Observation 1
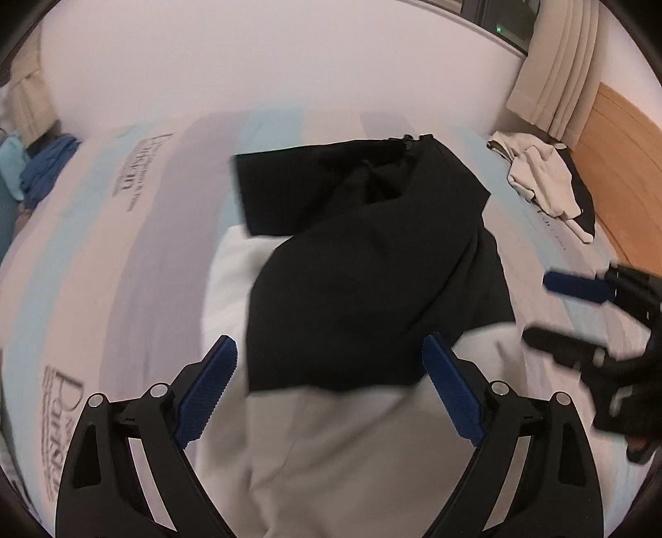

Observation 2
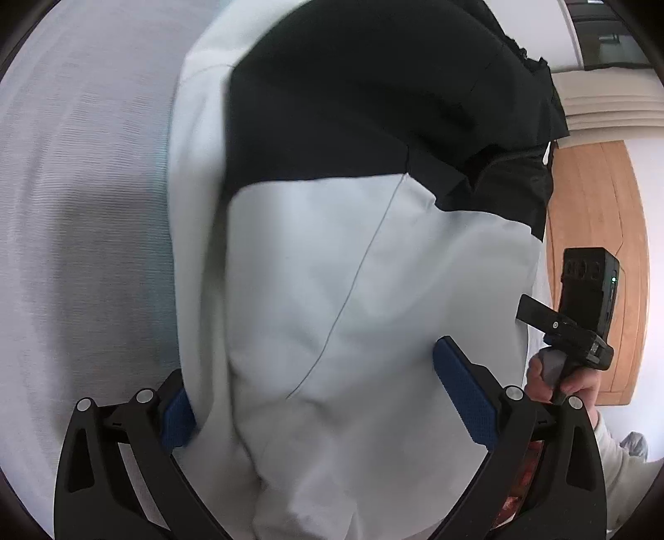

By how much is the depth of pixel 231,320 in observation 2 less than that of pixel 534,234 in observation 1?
37.4 centimetres

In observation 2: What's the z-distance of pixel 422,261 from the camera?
about 11.5 centimetres

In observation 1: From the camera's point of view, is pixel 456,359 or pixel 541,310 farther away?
pixel 541,310

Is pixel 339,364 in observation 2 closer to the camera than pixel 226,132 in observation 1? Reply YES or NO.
YES

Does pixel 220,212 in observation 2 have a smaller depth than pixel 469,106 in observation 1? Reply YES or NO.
YES

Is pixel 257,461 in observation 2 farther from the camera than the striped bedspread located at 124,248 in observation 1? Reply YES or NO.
NO

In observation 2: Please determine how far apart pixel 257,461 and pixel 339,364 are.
about 5.6 centimetres

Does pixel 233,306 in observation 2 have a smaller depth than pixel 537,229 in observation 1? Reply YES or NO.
YES

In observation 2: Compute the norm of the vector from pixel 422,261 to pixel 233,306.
about 8.5 centimetres

